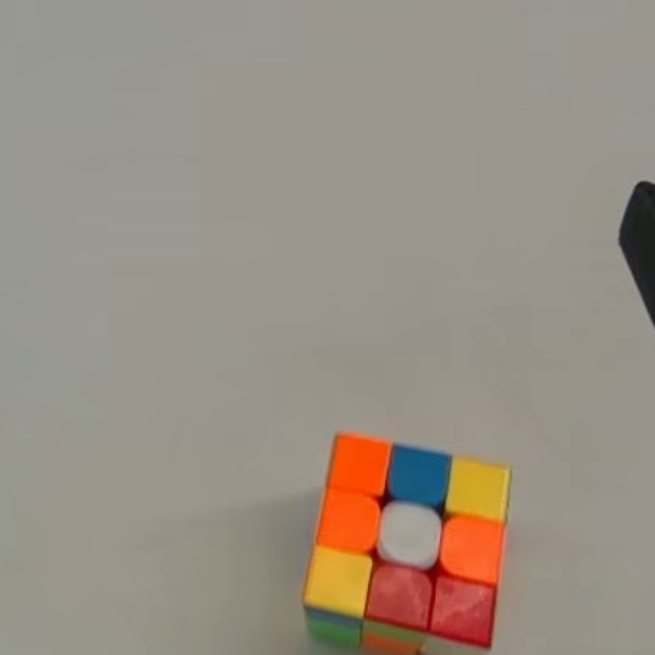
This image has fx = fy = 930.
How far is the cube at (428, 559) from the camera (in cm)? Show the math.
True size ≈ 5.5 cm
Edge pixels: (316, 536), (501, 574)
Apparent size = √((501 - 316)² + (574 - 536)²) = 189 px
Distance = focal length × true size / apparent size = 930 × 5.5 / 189 = 27.1 cm
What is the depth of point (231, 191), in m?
0.423
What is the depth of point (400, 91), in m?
0.440
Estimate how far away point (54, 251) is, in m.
0.418
